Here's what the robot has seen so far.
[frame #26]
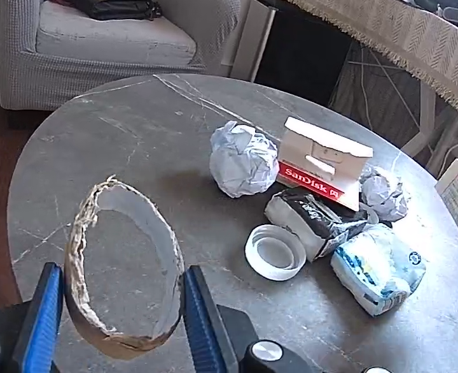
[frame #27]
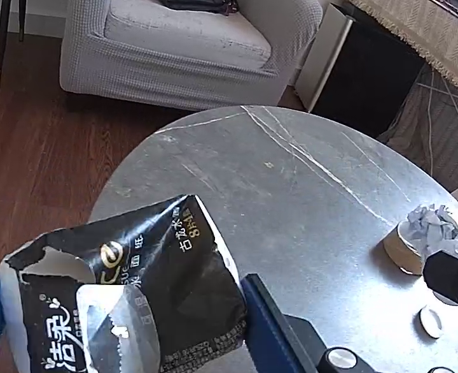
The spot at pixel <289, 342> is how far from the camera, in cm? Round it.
9cm
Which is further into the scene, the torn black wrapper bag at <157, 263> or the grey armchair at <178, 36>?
The grey armchair
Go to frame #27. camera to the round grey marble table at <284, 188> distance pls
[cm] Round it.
33cm
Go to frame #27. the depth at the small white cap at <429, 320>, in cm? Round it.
28cm
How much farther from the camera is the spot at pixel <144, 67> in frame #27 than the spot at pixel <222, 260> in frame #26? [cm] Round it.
77cm
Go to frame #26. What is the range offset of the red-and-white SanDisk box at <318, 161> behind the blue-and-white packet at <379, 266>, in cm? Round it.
7cm
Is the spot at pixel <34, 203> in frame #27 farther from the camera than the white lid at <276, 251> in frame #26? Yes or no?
Yes
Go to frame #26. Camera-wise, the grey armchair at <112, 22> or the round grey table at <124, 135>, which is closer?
The round grey table
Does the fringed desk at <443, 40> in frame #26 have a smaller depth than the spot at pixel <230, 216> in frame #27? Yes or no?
No
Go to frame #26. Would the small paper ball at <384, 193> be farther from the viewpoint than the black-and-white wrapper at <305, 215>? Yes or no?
Yes
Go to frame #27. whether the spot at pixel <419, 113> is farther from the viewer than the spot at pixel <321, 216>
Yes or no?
Yes
